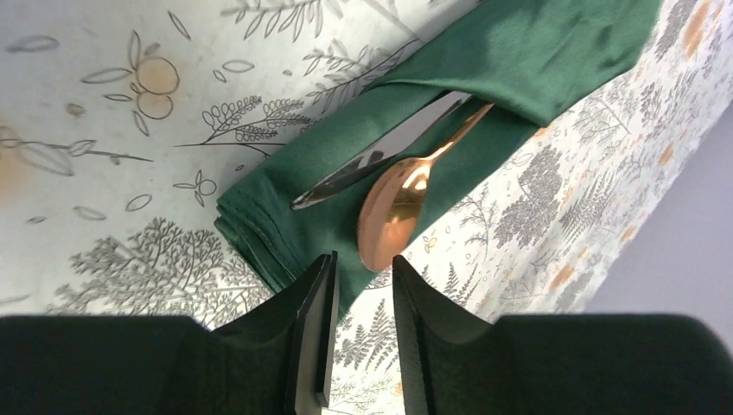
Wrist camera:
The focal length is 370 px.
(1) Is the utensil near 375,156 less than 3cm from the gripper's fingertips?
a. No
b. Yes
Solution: a
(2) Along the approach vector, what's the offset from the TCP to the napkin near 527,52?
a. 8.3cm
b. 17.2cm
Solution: a
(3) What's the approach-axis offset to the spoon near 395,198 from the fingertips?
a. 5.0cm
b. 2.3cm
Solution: b
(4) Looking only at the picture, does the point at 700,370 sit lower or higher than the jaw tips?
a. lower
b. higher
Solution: a
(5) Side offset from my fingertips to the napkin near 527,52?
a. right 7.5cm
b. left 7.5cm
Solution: a
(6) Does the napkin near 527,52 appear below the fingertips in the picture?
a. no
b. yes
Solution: a
